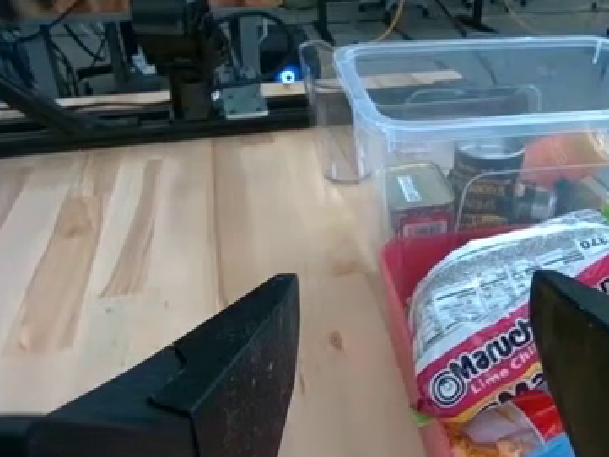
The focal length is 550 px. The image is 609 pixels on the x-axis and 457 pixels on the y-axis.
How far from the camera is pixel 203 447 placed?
0.211ft

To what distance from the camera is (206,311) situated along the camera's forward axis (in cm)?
41.2

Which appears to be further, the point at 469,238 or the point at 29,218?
the point at 29,218

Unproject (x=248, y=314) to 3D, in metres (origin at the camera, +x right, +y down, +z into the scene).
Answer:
(-0.008, 0.013, 0.087)

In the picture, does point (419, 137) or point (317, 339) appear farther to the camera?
point (317, 339)

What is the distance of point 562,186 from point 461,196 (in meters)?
0.070

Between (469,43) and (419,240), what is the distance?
0.676 feet

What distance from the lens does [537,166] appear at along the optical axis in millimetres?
336

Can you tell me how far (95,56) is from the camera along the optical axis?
8.484ft

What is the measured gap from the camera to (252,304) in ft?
0.304

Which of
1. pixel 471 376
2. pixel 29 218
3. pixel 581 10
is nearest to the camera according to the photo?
pixel 471 376

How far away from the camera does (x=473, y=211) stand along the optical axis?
35.1 cm

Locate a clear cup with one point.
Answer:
(343,129)

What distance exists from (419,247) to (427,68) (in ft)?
0.614

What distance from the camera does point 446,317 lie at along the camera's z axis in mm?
244

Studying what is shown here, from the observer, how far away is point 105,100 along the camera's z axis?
74.8cm

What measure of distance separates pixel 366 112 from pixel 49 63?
1.805 metres

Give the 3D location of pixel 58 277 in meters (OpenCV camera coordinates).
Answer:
(-0.190, 0.038, 0.459)
